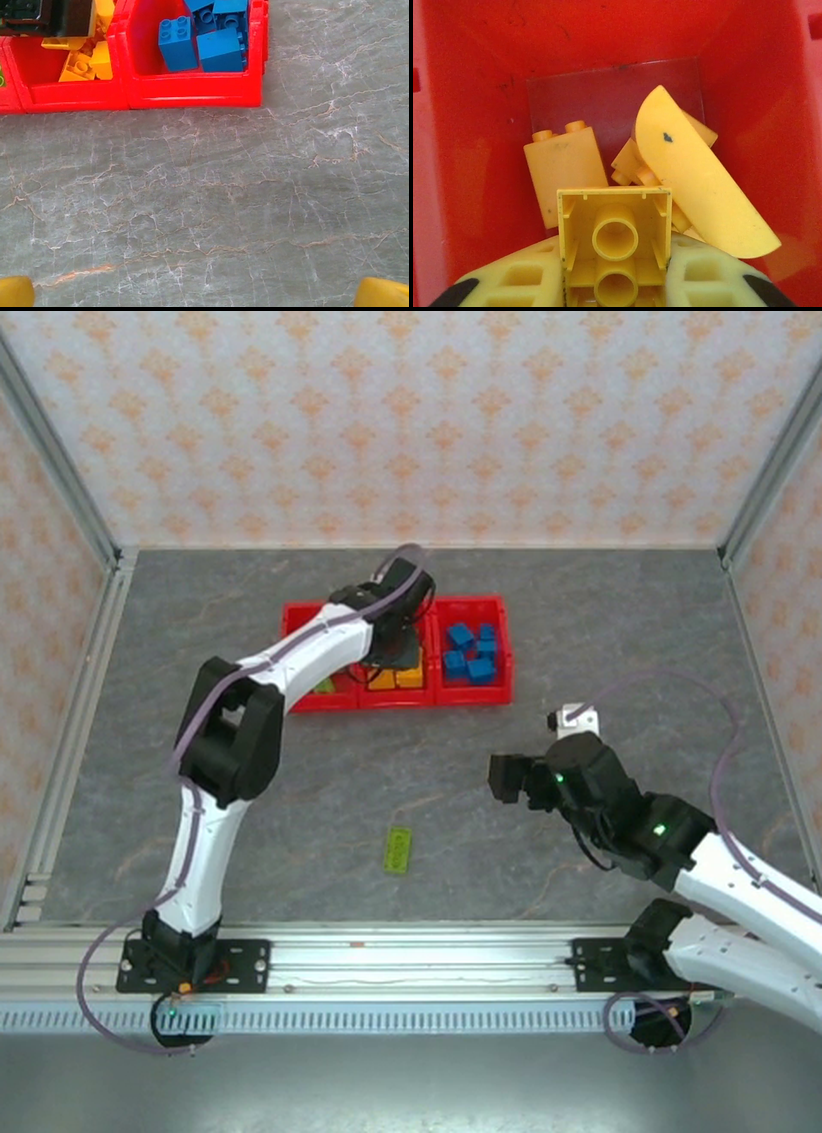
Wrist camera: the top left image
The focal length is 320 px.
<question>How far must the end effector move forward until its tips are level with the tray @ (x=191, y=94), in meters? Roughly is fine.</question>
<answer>0.21</answer>
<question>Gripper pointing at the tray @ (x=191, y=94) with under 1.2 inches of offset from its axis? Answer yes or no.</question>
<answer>Yes.</answer>
